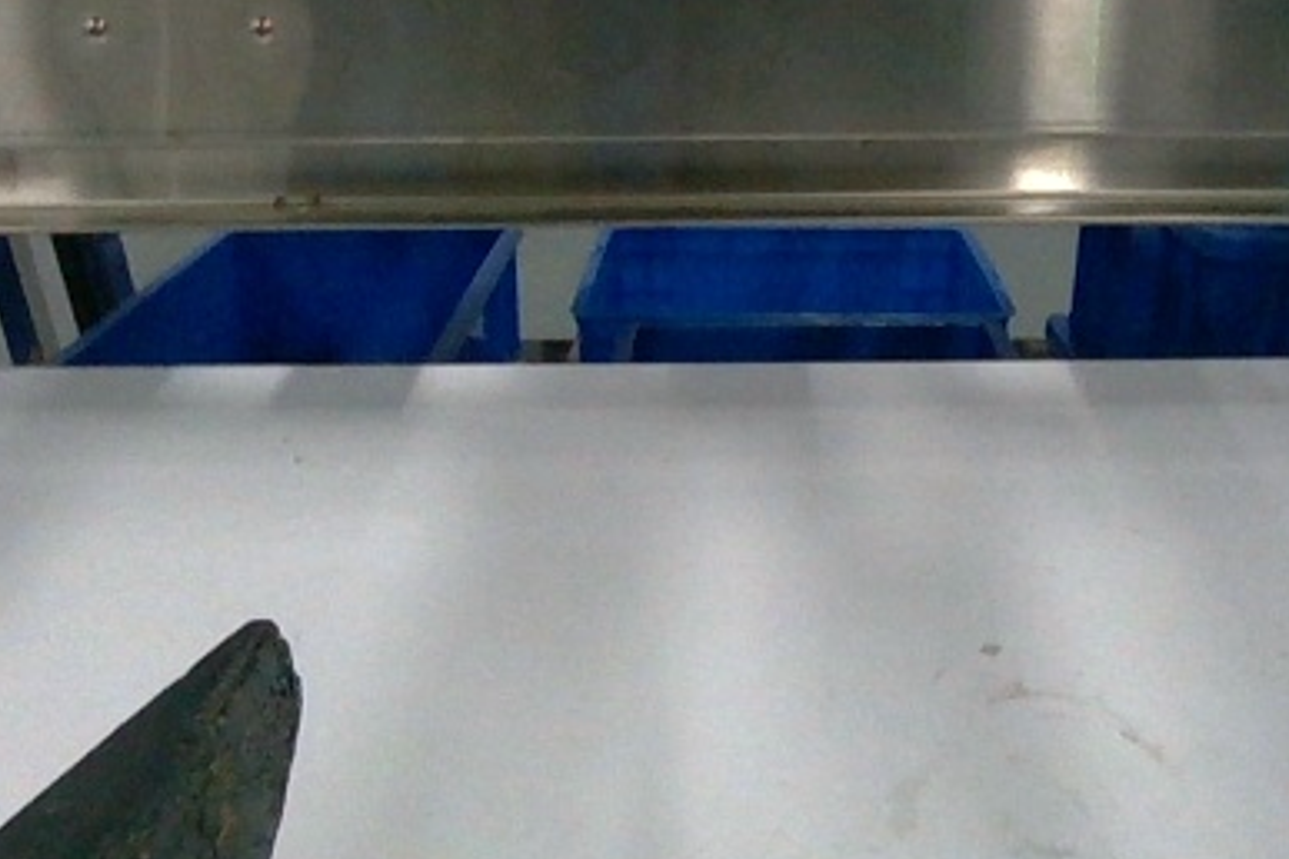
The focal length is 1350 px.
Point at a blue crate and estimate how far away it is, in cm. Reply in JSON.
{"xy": [754, 271], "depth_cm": 154.1}
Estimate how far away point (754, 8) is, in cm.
45.3
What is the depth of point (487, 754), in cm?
37.4
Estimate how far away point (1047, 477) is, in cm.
49.1
